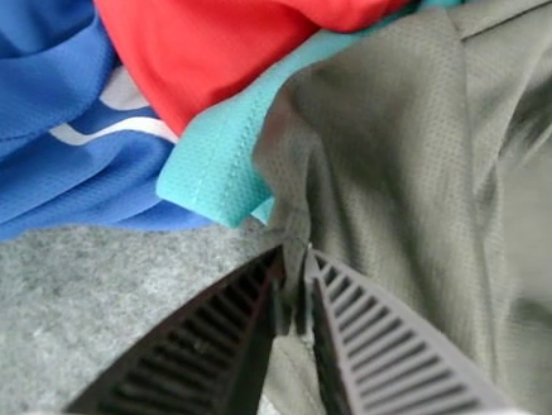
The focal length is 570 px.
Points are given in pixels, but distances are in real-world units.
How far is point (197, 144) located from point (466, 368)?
7.1 cm

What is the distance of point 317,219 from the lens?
14.4 cm

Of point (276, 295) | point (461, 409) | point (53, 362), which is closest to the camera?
point (461, 409)

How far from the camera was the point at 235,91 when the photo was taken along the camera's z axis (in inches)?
5.85

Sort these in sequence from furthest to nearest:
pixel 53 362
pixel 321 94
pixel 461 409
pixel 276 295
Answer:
pixel 53 362, pixel 321 94, pixel 276 295, pixel 461 409

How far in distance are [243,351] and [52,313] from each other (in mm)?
94

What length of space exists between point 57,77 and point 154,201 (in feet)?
0.13

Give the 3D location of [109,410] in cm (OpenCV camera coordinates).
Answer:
(-2.3, 2.7, 8.2)

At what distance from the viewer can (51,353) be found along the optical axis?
0.17m

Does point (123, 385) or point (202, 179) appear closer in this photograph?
point (123, 385)

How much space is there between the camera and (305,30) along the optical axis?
151mm

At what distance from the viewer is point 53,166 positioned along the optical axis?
149 millimetres

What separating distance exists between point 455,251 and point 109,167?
0.09 meters

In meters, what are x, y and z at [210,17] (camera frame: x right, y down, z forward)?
(-0.016, -0.046, 0.138)

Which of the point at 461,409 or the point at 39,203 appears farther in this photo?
the point at 39,203

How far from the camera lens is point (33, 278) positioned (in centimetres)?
17.2

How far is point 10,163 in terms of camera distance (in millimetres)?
145

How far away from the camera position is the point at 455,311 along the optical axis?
0.14 meters

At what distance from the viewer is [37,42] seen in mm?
155

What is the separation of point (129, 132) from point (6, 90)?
0.03 m

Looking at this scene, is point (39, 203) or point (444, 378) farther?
point (39, 203)

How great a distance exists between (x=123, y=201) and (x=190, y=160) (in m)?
0.04

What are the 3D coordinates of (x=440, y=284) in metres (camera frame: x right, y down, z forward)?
(0.041, 0.019, 0.140)
